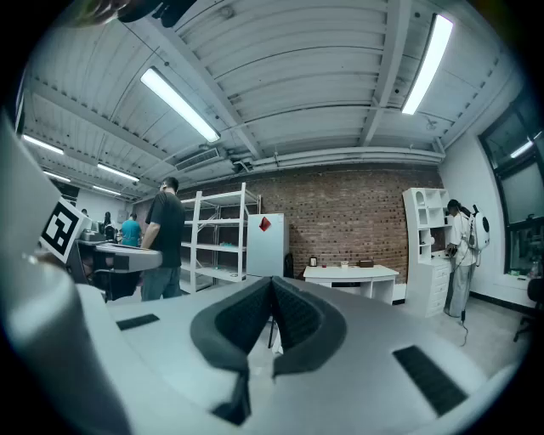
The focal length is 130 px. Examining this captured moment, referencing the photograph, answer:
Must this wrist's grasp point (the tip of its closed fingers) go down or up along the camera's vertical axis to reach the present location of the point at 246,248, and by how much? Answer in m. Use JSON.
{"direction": "down", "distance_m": 0.395}

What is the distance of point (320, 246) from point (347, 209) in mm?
755

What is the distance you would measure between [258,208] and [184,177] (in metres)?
2.597

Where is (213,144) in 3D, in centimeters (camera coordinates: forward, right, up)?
(209.2, -106.1, 132.2)

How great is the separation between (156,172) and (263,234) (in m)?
3.610

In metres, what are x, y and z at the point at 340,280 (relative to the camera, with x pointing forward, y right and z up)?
(1.319, 0.827, -0.774)

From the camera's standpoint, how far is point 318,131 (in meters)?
1.789

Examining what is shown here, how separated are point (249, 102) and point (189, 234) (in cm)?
302.3

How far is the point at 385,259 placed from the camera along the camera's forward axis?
1595mm

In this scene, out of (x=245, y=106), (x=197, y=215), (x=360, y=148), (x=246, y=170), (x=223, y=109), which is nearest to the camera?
(x=223, y=109)

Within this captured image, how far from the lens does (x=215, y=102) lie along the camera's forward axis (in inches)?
44.23

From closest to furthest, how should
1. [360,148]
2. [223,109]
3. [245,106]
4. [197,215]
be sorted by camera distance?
1. [223,109]
2. [245,106]
3. [360,148]
4. [197,215]

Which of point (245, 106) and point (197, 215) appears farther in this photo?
point (197, 215)

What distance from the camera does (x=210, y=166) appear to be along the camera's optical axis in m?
2.291

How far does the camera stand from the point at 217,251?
246.1 cm

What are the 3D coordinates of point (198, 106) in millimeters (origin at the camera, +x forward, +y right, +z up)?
(1283, -981, 1484)

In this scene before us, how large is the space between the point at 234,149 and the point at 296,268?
8.083 feet

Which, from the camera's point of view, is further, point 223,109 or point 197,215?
point 197,215

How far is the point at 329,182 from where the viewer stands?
2086 mm

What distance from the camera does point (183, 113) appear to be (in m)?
1.040

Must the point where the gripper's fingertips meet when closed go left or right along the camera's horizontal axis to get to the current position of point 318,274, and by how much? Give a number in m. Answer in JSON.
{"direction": "right", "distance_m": 0.608}

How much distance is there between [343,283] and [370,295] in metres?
0.518

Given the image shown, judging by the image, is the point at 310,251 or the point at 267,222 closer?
the point at 267,222

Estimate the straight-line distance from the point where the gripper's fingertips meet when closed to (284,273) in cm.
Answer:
164.9

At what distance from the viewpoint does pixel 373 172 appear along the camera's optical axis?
6.085ft

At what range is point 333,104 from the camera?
4.127 feet

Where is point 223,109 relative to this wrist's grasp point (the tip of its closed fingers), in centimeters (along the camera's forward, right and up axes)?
(112.6, -57.0, 134.5)
